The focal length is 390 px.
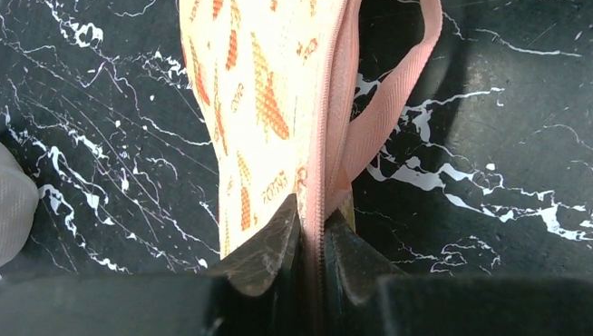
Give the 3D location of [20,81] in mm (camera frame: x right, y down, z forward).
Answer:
(-304, -96, 443)

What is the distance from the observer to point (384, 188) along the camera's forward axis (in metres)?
0.242

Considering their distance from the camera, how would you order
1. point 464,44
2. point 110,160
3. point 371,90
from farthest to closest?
point 110,160, point 371,90, point 464,44

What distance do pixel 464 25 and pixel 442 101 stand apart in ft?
0.145

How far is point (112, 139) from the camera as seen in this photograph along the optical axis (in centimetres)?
36.6

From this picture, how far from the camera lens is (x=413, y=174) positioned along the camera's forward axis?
0.233m

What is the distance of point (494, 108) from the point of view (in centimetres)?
21.0

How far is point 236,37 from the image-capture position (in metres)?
0.201

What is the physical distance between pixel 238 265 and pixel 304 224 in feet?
0.115

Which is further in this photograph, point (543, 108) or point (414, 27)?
point (414, 27)

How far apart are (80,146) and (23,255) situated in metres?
0.154

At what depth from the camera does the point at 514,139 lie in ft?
0.674

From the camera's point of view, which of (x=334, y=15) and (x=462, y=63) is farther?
(x=462, y=63)

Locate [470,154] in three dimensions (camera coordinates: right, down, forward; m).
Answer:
(0.099, -0.007, 0.217)

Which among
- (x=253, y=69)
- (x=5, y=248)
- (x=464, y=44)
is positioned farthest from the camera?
(x=5, y=248)

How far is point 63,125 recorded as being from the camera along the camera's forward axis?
40.4cm

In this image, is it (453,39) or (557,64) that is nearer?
(557,64)

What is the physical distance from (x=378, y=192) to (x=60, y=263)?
0.343 meters

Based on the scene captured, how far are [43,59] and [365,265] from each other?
0.456 meters

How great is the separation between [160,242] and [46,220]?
0.166 metres

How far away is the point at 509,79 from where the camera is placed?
0.676 ft

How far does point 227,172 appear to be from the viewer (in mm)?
223

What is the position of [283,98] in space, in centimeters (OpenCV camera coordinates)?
(-0.5, -2.8, 16.0)
